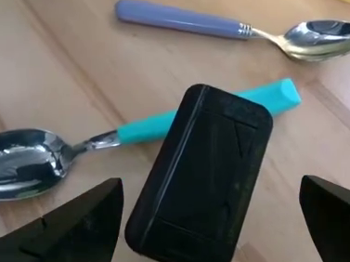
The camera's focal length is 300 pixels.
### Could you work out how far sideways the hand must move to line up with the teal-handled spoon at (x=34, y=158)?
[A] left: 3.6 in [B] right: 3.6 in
[A] left: 3.6 in

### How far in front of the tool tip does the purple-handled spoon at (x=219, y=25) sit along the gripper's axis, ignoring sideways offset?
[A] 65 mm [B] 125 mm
[B] 125 mm

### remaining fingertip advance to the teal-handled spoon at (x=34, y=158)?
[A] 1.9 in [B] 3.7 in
[A] 1.9 in

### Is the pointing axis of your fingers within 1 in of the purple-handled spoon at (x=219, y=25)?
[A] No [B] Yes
[A] No

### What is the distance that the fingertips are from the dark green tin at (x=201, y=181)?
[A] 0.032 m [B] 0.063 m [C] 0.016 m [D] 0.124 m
[C] 0.016 m

